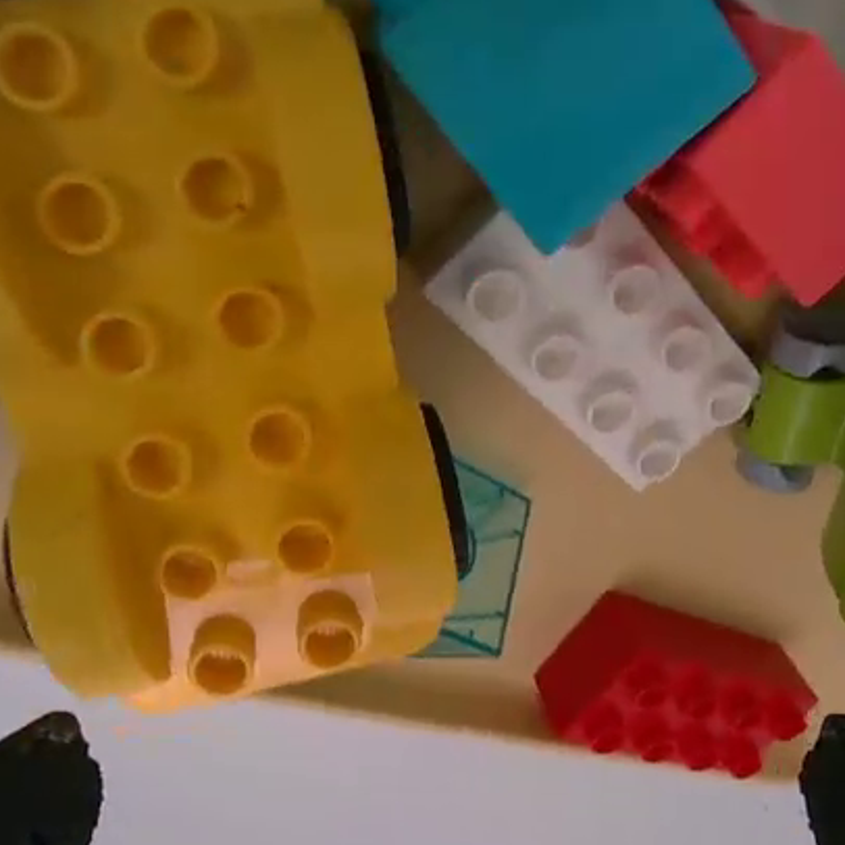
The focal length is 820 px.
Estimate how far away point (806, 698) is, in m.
0.20
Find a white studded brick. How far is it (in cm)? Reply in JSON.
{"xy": [590, 354], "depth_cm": 13.8}
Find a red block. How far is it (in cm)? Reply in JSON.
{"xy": [831, 159], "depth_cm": 10.4}
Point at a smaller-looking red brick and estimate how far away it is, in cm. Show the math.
Position in the image: (685, 696)
Edges: (652, 761), (698, 619)
Apparent span = sqrt((698 - 652)**2 + (761 - 619)**2) = 149 px
Real span ~ 3.7 cm
Depth = focal length * real span / apparent span = 820 * 3.7 / 149 = 20.4 cm
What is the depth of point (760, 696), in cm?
19.6
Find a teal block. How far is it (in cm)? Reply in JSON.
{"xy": [573, 75], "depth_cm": 9.5}
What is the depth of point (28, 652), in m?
0.15
